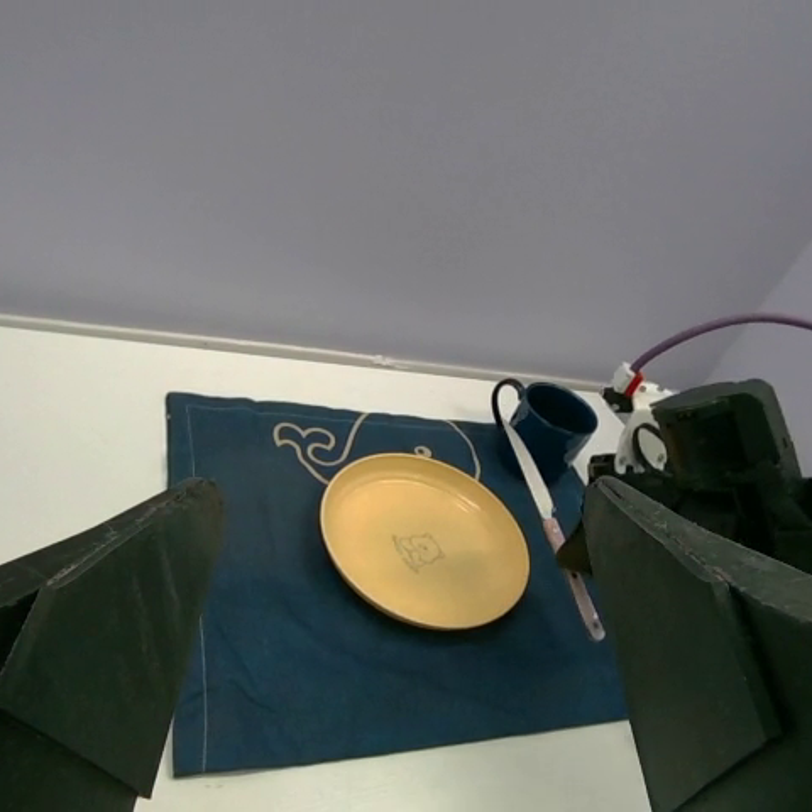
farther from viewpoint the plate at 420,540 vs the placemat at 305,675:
plate
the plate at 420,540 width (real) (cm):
19.9
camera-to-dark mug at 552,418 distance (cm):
77.0
